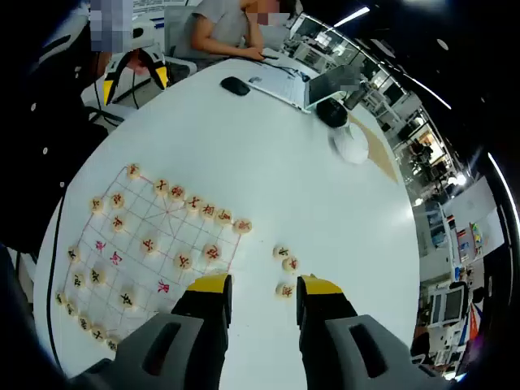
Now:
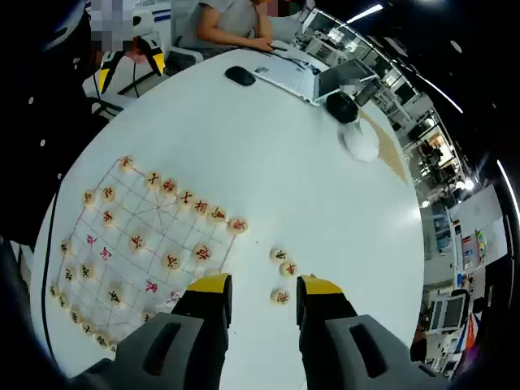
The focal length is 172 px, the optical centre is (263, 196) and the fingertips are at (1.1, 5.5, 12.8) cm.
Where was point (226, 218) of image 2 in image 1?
[231, 219]
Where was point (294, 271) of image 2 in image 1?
[296, 266]
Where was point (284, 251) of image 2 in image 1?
[286, 248]
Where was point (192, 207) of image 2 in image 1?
[200, 211]
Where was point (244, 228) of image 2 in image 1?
[248, 228]
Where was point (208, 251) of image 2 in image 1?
[218, 250]
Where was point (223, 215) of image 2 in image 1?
[229, 217]
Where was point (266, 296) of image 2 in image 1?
[270, 290]
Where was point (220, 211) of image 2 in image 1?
[226, 213]
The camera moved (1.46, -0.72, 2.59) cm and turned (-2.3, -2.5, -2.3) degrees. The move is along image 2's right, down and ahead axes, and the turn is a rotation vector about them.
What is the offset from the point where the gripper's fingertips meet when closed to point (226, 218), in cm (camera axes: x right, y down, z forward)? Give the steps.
In image 1: (231, 219)
Lens distortion: small
Corrected for the turn = (231, 219) rotated by (2.3, 2.5, 2.3) degrees = (238, 211)
Parallax in x = 238 - 226 = 12 px
Pixels from centre = 238 - 263 = -25 px
Depth = (focal length × move right - pixels from centre × move ahead) / parallax = (172 × 1.46 - (-25) × 2.59) / 12 = (251.12 - (-64.75)) / 12 = 315.87 / 12 = 26.3 cm
Right of the camera ≈ -5.9 cm
Down from the camera ≈ 3.5 cm
Offset = (right, down, depth) - fingertips = (-5.9, 3.5, 26.3) - (1.1, 5.5, 12.8) = (-7.0, -2.0, 13.5) cm
Between the fingers? no
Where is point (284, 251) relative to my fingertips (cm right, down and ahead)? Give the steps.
In image 1: (286, 248)
Lens distortion: small
Corrected for the turn = (286, 248) rotated by (2.3, 2.5, 2.3) degrees = (291, 242)
Parallax in y = 242 - 251 = -9 px, too small to triangulate
Estimated depth ≈ 25.7 cm
Right of the camera ≈ 3.2 cm
Down from the camera ≈ 8.6 cm
Offset = (right, down, depth) - fingertips = (3.2, 8.6, 25.7) - (1.1, 5.5, 12.8) = (2.1, 3.1, 12.9) cm
Between the fingers? no
